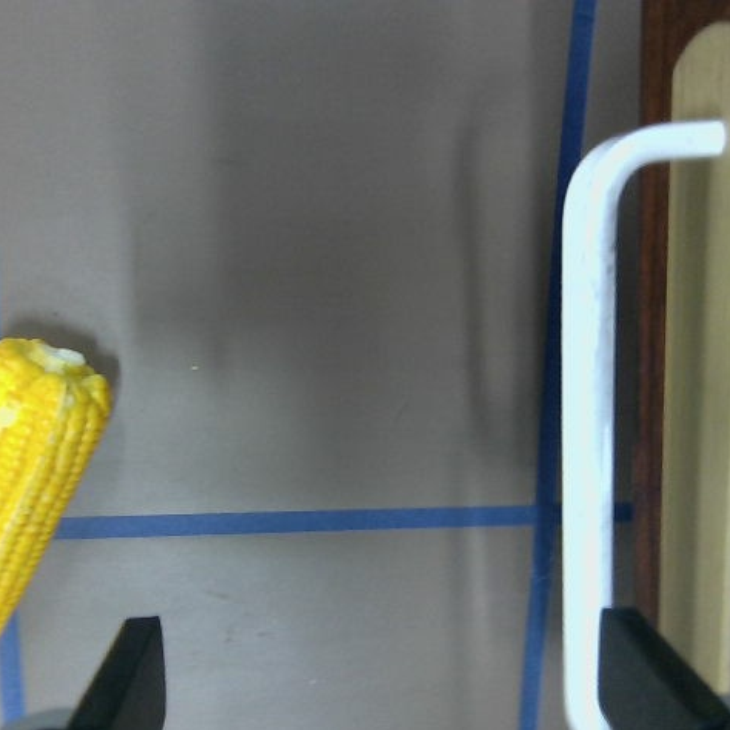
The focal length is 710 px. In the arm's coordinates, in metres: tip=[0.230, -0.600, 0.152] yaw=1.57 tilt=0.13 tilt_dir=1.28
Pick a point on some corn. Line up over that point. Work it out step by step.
Corn: at (30, 411)
Spot straight below the gripper: (306, 451)
Error right in the picture ≈ -0.100 m
Error up in the picture ≈ 0.033 m
Picture right, in the arm's axes = (cos(yaw), sin(yaw)) = (cos(1.57), sin(1.57)) = (0.001, 1.000)
Picture up, in the arm's axes = (-sin(yaw), cos(yaw)) = (-1.000, 0.001)
Move = error right × picture right + error up × picture up = -0.100 × (0.001, 1.000) + 0.033 × (-1.000, 0.001) = (-0.033, -0.100) m
Target = tip + move = (0.230, -0.600) + (-0.033, -0.100) = (0.197, -0.700) m
Distance to move = √((-0.033)² + (-0.100)²) = 0.105 m
Already lined up (within 0.02 m)? 0.105 ≥ 0.02, so no
